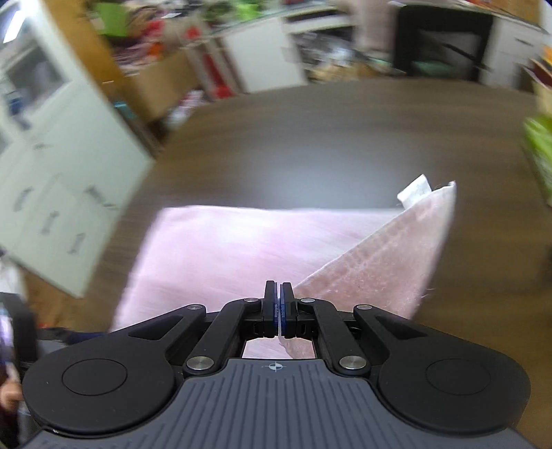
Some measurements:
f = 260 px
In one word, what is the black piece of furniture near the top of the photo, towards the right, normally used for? Sitting
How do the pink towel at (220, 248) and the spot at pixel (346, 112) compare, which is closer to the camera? The pink towel at (220, 248)
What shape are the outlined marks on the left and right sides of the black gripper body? They look like ovals.
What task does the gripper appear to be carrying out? It seems to be folding a pink cloth on a table.
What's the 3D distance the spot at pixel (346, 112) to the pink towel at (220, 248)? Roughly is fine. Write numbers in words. Thirty-two centimetres
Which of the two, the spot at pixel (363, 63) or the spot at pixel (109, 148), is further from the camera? The spot at pixel (109, 148)
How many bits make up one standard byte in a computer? Eight bits
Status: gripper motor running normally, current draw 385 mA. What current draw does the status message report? 385 mA
